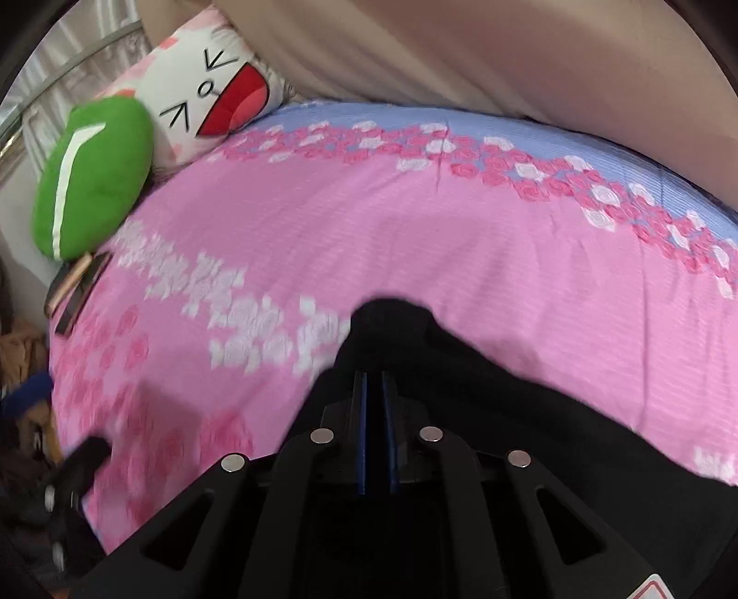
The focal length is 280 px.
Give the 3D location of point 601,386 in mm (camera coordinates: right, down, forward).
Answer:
(128, 42, 116)

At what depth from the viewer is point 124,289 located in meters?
0.243

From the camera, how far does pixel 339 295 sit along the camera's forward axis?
18.1 centimetres

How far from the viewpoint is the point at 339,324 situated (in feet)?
0.553

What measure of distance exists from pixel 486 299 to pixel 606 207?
186 millimetres

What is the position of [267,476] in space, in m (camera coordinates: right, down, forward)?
(-0.028, 0.046, 0.066)

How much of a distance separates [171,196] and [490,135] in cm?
48.7

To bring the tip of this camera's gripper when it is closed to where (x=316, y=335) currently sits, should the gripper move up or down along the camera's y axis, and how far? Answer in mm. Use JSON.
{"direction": "up", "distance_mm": 22}

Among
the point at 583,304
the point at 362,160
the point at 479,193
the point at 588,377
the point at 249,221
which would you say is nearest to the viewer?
the point at 588,377

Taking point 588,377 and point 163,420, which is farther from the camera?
point 163,420

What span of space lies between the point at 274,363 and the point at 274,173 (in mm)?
256

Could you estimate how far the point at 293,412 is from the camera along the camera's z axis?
0.142 meters

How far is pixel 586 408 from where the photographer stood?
0.351 ft

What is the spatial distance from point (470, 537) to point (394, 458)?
0.103 ft

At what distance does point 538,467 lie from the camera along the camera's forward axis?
0.060 meters

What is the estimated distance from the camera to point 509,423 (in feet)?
0.373

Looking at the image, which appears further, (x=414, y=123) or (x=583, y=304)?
(x=414, y=123)

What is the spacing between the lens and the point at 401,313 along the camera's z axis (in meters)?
0.155

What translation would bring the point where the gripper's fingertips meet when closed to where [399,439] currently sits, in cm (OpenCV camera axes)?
(0.7, 0.1, -5.3)

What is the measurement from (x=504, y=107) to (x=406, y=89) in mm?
153

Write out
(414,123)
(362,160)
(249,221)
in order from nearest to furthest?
(249,221) < (362,160) < (414,123)

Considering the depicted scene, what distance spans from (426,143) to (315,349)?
0.272m

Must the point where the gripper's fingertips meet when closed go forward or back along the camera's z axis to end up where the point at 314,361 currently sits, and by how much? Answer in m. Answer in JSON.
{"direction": "forward", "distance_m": 0.028}

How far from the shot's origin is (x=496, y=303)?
6.20 inches

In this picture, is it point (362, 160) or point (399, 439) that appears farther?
point (362, 160)

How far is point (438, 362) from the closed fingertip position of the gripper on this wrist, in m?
0.033

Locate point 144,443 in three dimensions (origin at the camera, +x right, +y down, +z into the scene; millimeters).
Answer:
(-159, 94, 137)
